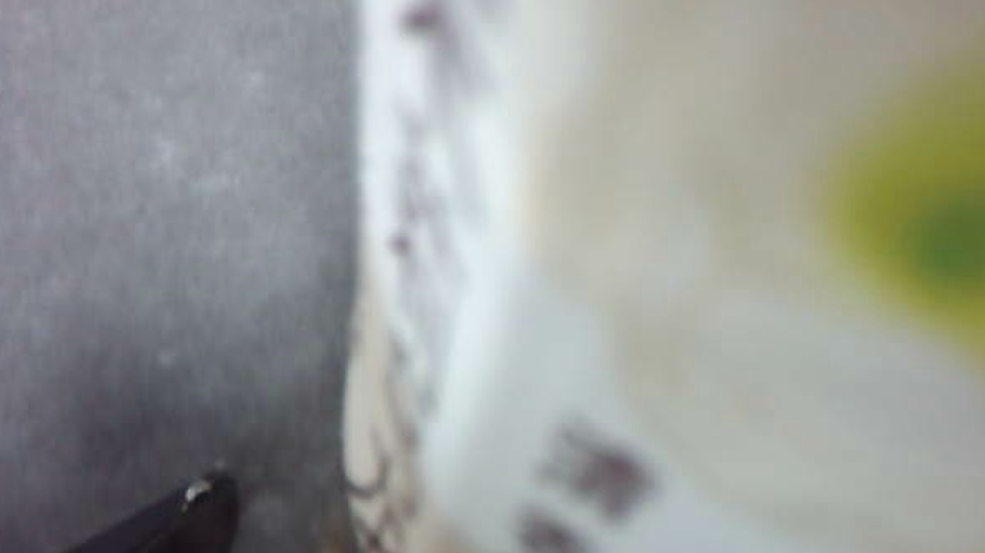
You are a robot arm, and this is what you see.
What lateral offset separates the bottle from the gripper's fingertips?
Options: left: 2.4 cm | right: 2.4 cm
right: 2.4 cm
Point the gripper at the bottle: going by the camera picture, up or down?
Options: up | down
up
